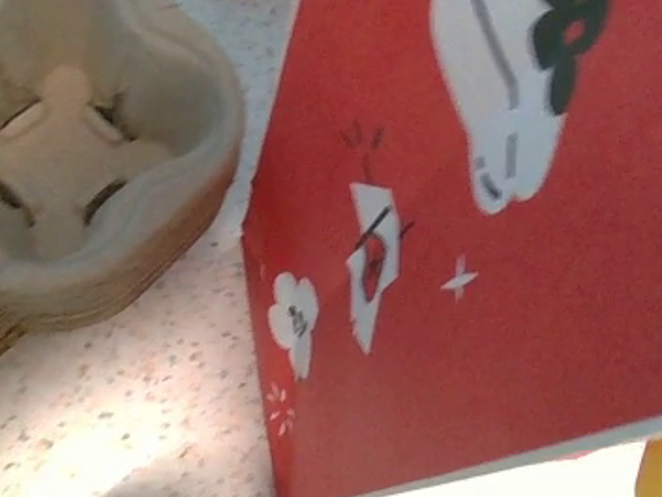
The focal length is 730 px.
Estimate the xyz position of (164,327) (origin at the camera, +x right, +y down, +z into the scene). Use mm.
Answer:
(-65, 30, 283)

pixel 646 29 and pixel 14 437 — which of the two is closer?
pixel 646 29

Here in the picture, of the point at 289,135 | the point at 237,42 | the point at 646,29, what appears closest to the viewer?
the point at 646,29

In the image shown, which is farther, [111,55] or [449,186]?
[111,55]

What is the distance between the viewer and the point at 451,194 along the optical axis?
106 millimetres

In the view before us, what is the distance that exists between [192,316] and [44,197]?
0.076m

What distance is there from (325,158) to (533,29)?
8.2cm

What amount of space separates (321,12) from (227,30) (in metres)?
0.200

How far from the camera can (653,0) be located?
0.211 feet

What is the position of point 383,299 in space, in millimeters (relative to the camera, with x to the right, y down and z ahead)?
(10, 9, 138)

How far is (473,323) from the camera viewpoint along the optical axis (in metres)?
0.105

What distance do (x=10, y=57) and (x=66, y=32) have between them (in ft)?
0.068

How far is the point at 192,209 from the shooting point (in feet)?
0.696

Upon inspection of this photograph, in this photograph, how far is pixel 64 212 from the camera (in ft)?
0.787

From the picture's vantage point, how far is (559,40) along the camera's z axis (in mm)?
77

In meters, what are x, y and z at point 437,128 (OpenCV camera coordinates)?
(0.015, -0.018, 0.106)

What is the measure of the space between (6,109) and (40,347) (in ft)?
0.295

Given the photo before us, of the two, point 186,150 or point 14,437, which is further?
point 14,437

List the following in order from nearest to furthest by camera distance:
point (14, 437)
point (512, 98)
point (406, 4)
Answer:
1. point (512, 98)
2. point (406, 4)
3. point (14, 437)

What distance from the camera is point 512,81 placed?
87 millimetres

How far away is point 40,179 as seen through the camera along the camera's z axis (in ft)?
0.792

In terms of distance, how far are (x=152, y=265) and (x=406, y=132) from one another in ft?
0.399

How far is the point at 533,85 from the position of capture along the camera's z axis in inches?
3.27
